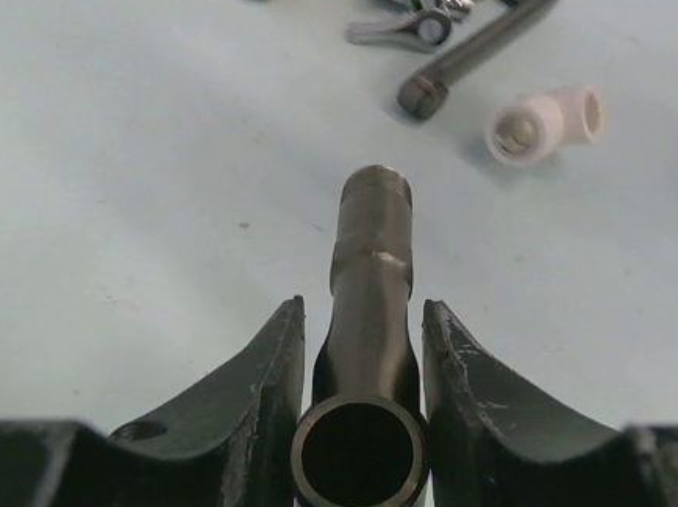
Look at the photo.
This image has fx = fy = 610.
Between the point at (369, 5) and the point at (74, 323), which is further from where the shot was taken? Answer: It's the point at (369, 5).
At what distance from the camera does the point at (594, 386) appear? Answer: About 11.3 inches.
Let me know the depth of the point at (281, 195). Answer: I'd estimate 12.4 inches.
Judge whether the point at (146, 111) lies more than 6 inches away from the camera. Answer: Yes.
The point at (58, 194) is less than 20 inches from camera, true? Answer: Yes.
